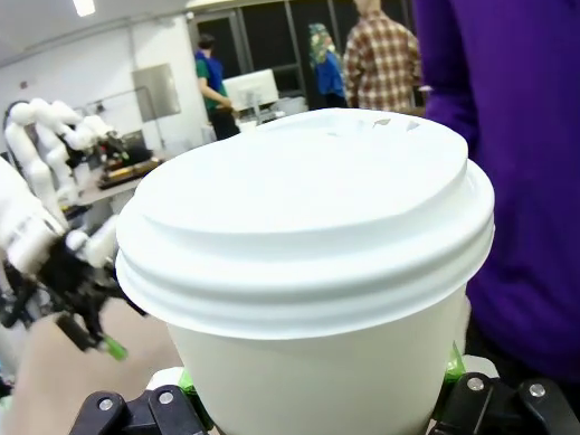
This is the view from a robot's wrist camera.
Could you estimate how much farther pixel (293, 85) is from the camera than pixel (0, 337)?
4.43 m.
Can you tell how far pixel (31, 10) is from the camera?
3.29 m.
how far away is the lidded cup at (313, 282) from pixel (0, 337)
2.57 m.
How far into the scene is pixel (69, 258), counting from the camera?
0.46 m.
Distance from camera to the lidded cup at (313, 282): does it exceed 0.13 m? Return a boolean.
False
What distance is pixel (230, 35) from the camera at?
5.86 m.
